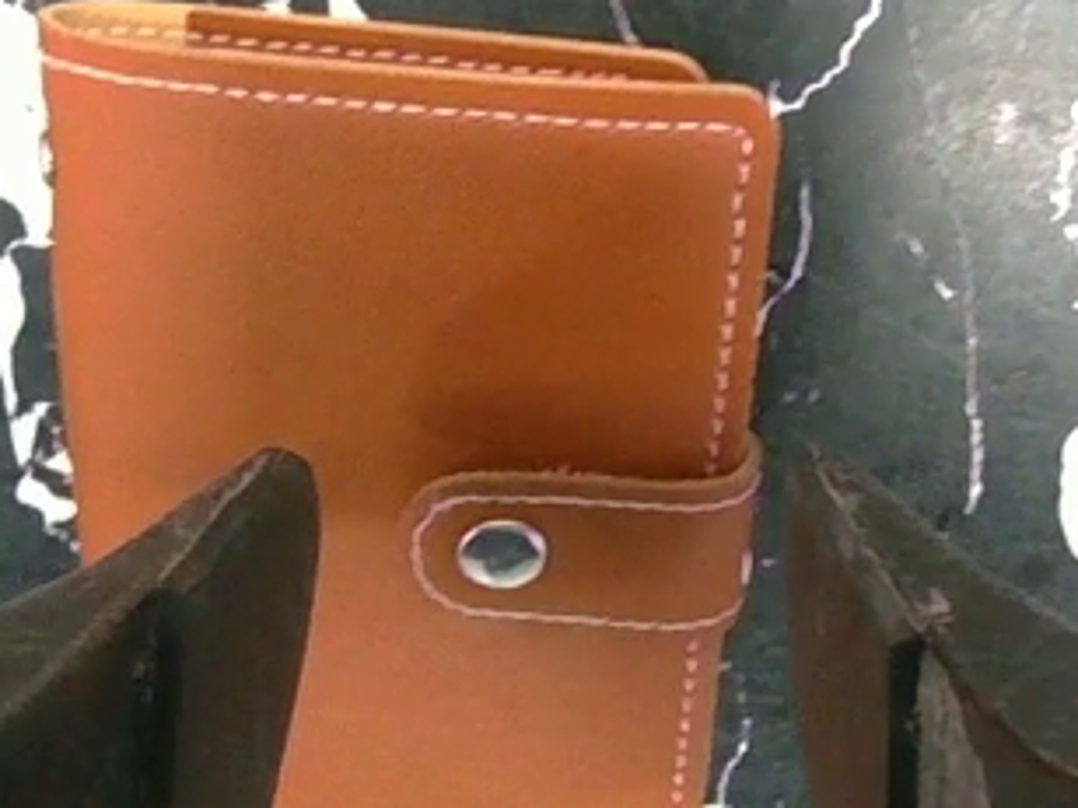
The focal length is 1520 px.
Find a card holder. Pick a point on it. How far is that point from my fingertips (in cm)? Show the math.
Where the fingertips would meet: pixel (538, 486), depth ≈ 14.9 cm
Card holder: pixel (404, 264), depth ≈ 15.8 cm
Ahead = object depth − fingertip depth = 15.8 − 14.9 = 0.9 cm
Right of the fingertips ≈ -1.4 cm
Down from the fingertips ≈ -2.2 cm
Total distance = √(ahead² + right² + down²) = √(0.9² + (-1.4)² + (-2.2)²) = 2.8 cm
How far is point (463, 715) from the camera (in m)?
0.181
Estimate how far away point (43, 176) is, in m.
0.178
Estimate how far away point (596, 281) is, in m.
0.157
